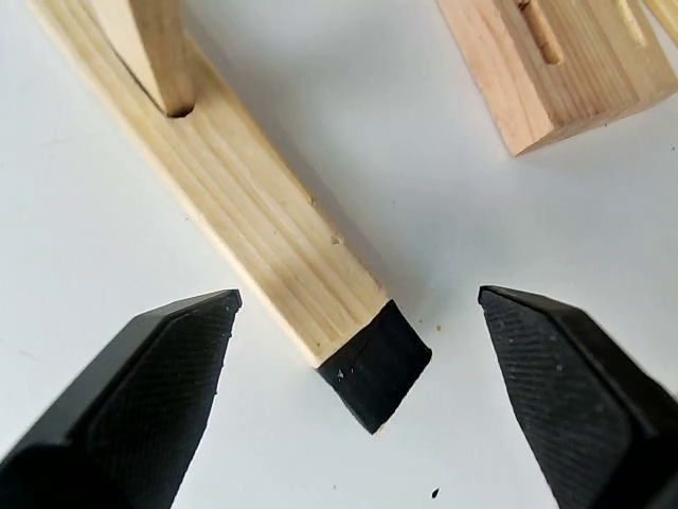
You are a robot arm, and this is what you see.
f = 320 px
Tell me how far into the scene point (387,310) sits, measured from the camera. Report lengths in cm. 12 cm.
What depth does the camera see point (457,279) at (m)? 0.14 m.
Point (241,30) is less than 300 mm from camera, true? Yes.
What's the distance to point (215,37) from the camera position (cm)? 13 cm.
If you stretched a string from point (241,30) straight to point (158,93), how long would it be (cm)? 6 cm.
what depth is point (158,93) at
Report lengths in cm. 10 cm.
